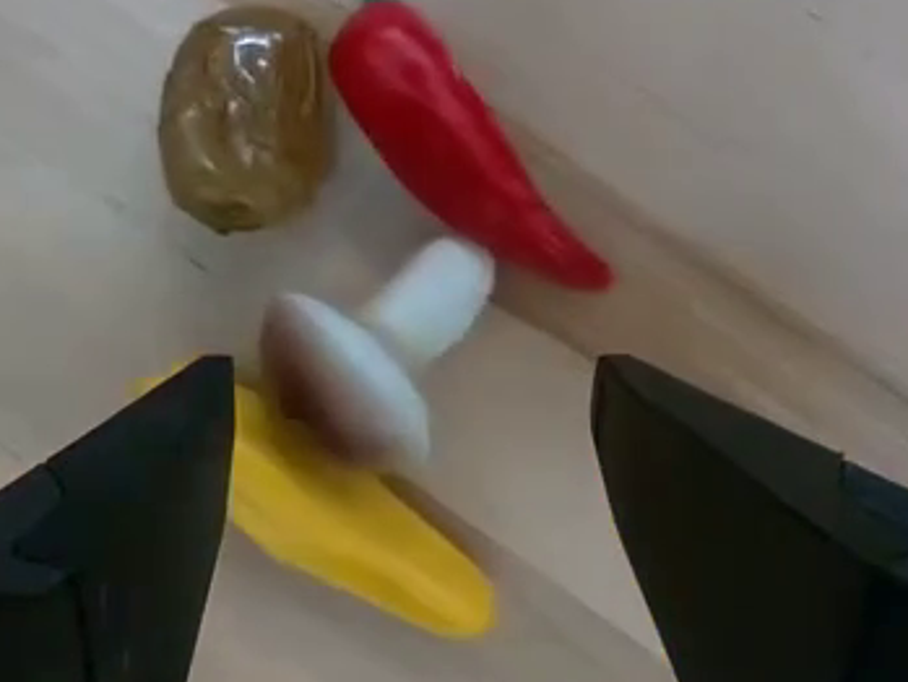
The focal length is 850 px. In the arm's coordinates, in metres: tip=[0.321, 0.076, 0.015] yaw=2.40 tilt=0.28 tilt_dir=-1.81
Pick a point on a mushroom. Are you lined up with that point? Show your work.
Mushroom: pixel (365, 352)
Going straight down, the gripper lands at: (437, 383)
Offset right in the image ≈ -0.009 m
Offset up in the image ≈ 0.005 m
Image right, in the arm's axes = (cos(yaw), sin(yaw)) = (cos(2.40), sin(2.40)) = (-0.737, 0.675)
Image up, in the arm's axes = (-sin(yaw), cos(yaw)) = (-0.675, -0.737)
Move = offset right * image right + offset up * image up = -0.009 * (-0.737, 0.675) + 0.005 * (-0.675, -0.737) = (0.003, -0.010) m
New position = tip + move = (0.321, 0.076) + (0.003, -0.010) = (0.324, 0.066) m
Length of the move = sqrt(0.003^2 + (-0.010)^2) = 0.010 m
Lined up (within 0.02 m)? 0.010 < 0.02, so yes
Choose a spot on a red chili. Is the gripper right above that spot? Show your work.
Red chili: pixel (469, 152)
Going straight down, the gripper lands at: (437, 383)
Offset right in the image ≈ 0.004 m
Offset up in the image ≈ 0.032 m
Image right, in the arm's axes = (cos(yaw), sin(yaw)) = (cos(2.40), sin(2.40)) = (-0.737, 0.675)
Image up, in the arm's axes = (-sin(yaw), cos(yaw)) = (-0.675, -0.737)
Move = offset right * image right + offset up * image up = 0.004 * (-0.737, 0.675) + 0.032 * (-0.675, -0.737) = (-0.025, -0.021) m
New position = tip + move = (0.321, 0.076) + (-0.025, -0.021) = (0.296, 0.055) m
Length of the move = sqrt((-0.025)^2 + (-0.021)^2) = 0.033 m
Lined up (within 0.02 m)? 0.033 >= 0.02, so no
